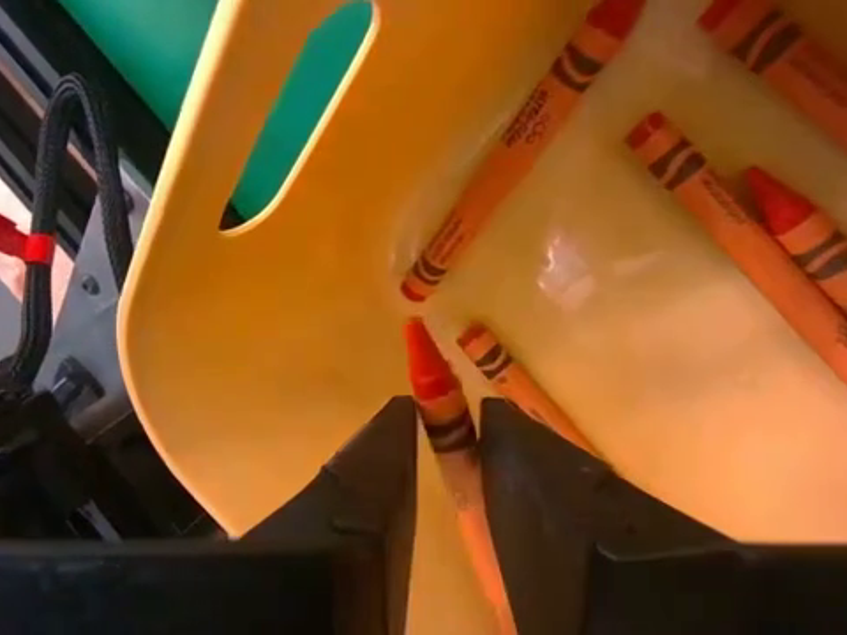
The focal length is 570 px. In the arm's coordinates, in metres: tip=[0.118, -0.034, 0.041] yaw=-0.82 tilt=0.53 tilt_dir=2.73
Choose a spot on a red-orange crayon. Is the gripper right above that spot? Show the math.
Red-orange crayon: pixel (438, 403)
Going straight down, the gripper lands at: (531, 305)
Gap right in the image ≈ 0.000 m
Gap up in the image ≈ 0.011 m, after correcting for the viewing angle (in raw pixels, the point is below the landing spot)
Image right, in the arm's axes = (cos(yaw), sin(yaw)) = (cos(-0.82), sin(-0.82)) = (0.682, -0.731)
Image up, in the arm's axes = (-sin(yaw), cos(yaw)) = (0.731, 0.682)
Move = gap right × image right + gap up × image up = 0.000 × (0.682, -0.731) + 0.011 × (0.731, 0.682) = (0.008, 0.008) m
New position = tip + move = (0.118, -0.034) + (0.008, 0.008) = (0.126, -0.026) m
Length of the move = √(0.008² + 0.008²) = 0.011 m
Lined up (within 0.02 m)? 0.011 < 0.02, so yes
